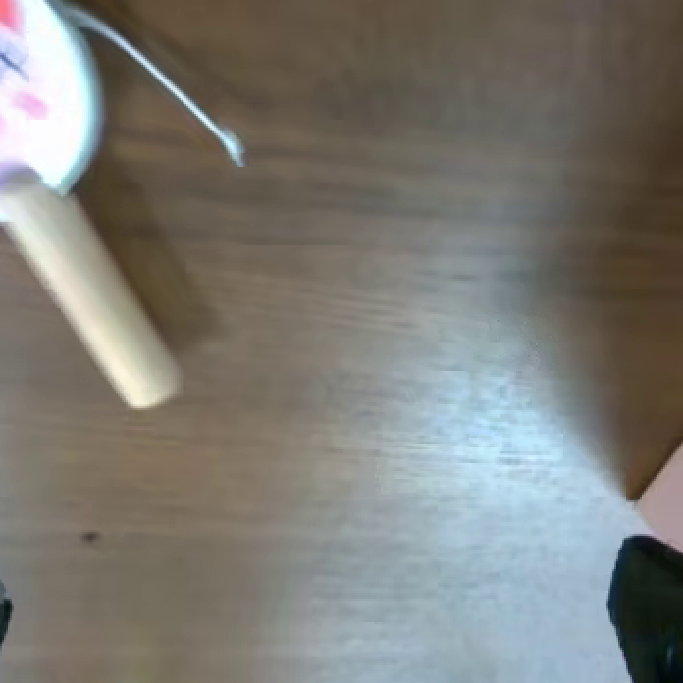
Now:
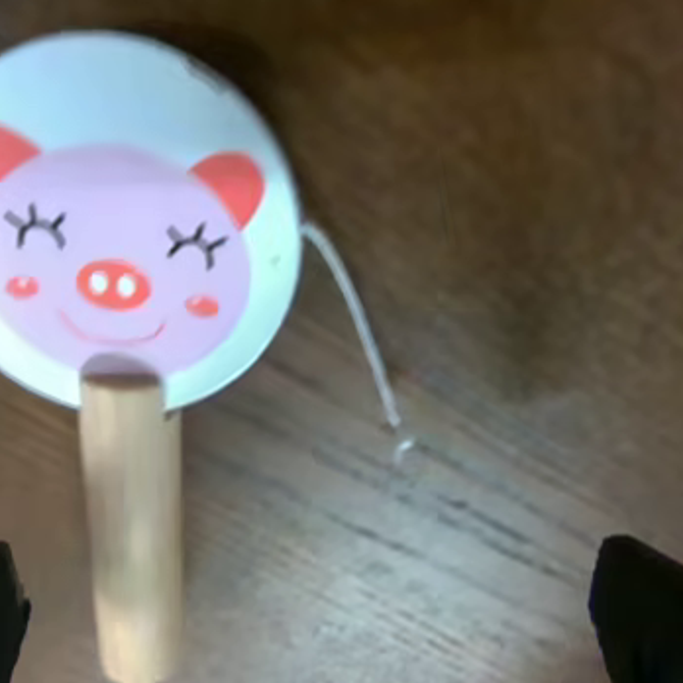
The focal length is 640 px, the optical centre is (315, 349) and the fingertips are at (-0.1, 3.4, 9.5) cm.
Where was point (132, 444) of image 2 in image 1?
[48, 226]
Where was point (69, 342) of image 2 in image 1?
out of view
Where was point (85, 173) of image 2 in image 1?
out of view
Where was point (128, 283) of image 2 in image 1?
out of view
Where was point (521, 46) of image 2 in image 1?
out of view
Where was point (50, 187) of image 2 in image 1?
out of view
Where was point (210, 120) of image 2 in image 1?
out of view
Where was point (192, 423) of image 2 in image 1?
[96, 205]
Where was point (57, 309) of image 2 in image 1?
out of view
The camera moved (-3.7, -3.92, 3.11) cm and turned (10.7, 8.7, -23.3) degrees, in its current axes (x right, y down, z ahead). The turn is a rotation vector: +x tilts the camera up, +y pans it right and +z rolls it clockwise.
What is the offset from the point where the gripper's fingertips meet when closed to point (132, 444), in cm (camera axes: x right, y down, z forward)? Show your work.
Same point in image 1: (48, 226)
Lens distortion: small
With the camera's turn undone = (48, 226) rotated by (-10.7, -8.7, 23.3) degrees = (-9, 221)
Parallax in y = 221 - 444 = -223 px
Pixels from centre = 221 - 349 = -128 px
Depth = (focal length * move down - pixels from centre * move ahead) / parallax = (640 * (-3.92) - (-128) * 3.11) / (-223) = (-2508.8 - (-398.08)) / (-223) = -2110.72 / (-223) = 9.5 cm
Right of the camera = (x - centre x) * depth / focal length = (132 - 315) * 9.5 / 640 = -2.7 cm
Down from the camera = (y - centre y) * depth / focal length = (444 - 349) * 9.5 / 640 = 1.4 cm
From the fingertips = (right, down, depth) - fingertips = (-2.7, 1.4, 9.5) - (-0.1, 3.4, 9.5) = (-2.6, -2.0, 0.0) cm
Between the fingers? maybe
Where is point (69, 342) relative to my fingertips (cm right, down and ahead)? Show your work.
Same point in image 1: out of view, so can't triangulate
Depth: about 8.8 cm
Right of the camera = (x - centre x) * depth / focal length = (69 - 315) * 8.8 / 640 = -3.4 cm
Down from the camera = (y - centre y) * depth / focal length = (342 - 349) * 8.8 / 640 = -0.1 cm
From the fingertips = (right, down, depth) - fingertips = (-3.4, -0.1, 8.8) - (-0.1, 3.4, 9.5) = (-3.3, -3.5, -0.7) cm
Between the fingers? no
